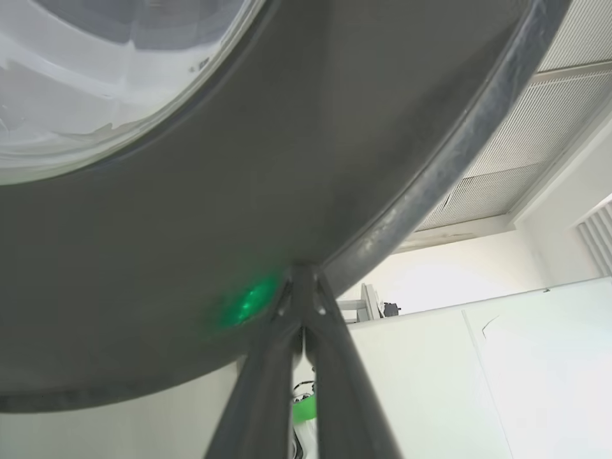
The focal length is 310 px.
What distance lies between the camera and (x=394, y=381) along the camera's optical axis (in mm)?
1401

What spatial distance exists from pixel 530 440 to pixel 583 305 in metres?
0.683

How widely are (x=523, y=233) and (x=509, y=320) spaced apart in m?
1.919

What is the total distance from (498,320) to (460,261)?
60.84 inches

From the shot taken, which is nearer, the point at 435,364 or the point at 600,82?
the point at 435,364

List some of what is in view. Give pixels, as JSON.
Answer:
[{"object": "washing machine door", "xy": [150, 254]}]

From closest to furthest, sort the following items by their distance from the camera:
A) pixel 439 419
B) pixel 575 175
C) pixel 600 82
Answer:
pixel 439 419, pixel 600 82, pixel 575 175

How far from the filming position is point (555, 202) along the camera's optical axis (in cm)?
260.0

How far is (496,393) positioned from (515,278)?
174.2 centimetres

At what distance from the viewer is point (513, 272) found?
274.3 centimetres

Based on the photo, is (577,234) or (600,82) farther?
(577,234)

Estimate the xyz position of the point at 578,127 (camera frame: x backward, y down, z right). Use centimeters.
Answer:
(-221.8, -74.4, 198.6)

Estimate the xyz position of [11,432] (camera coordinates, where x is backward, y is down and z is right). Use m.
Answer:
(-0.458, 0.330, -0.481)

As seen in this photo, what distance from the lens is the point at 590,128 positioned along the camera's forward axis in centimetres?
217.0

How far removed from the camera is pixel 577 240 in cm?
241.6

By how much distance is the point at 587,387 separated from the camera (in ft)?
4.236

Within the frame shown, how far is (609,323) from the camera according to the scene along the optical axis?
4.533ft

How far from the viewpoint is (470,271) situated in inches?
110.96
